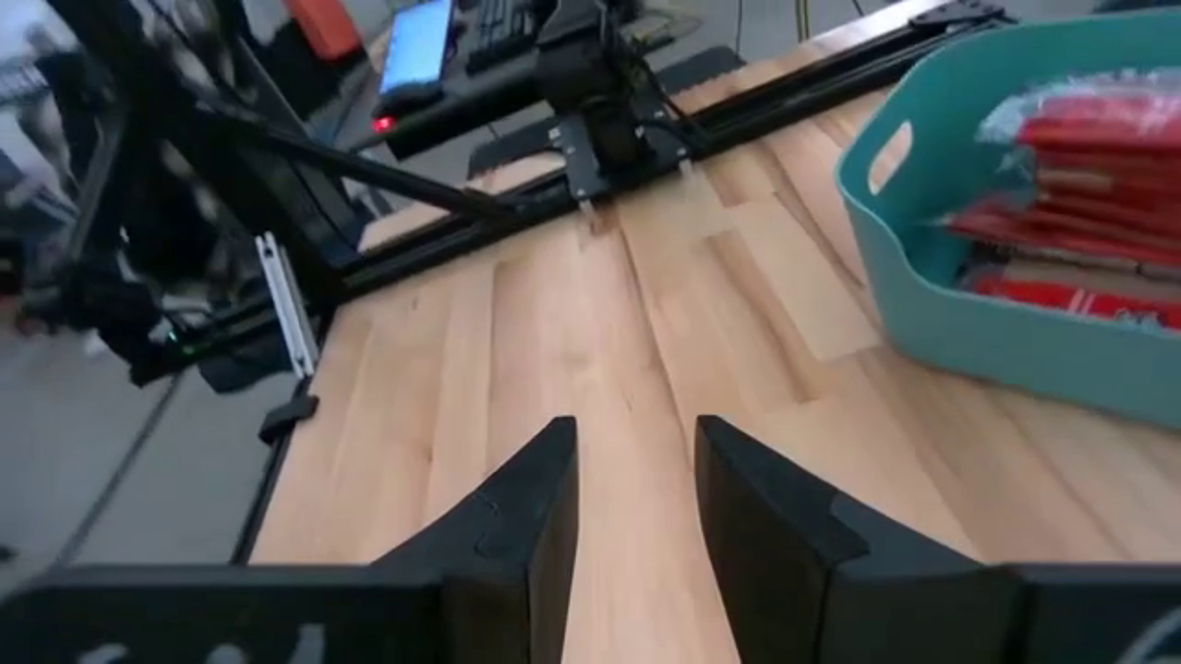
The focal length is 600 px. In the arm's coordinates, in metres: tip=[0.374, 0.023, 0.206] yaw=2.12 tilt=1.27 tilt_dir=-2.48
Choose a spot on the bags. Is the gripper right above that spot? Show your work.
Bags: at (1089, 185)
Going straight down, the gripper lands: below the picture
Gap right in the picture ~ 0.197 m
Gap up in the picture ~ 0.186 m
Picture right, in the arm's axes = (cos(yaw), sin(yaw)) = (cos(2.12), sin(2.12)) = (-0.522, 0.853)
Picture up, in the arm's axes = (-sin(yaw), cos(yaw)) = (-0.853, -0.522)
Move = gap right * picture right + gap up * picture up = 0.197 * (-0.522, 0.853) + 0.186 * (-0.853, -0.522) = (-0.261, 0.071) m
New position = tip + move = (0.374, 0.023) + (-0.261, 0.071) = (0.113, 0.094) m
Length of the move = sqrt((-0.261)**2 + 0.071**2) = 0.270 m
Lined up (within 0.02 m)? 0.270 >= 0.02, so no
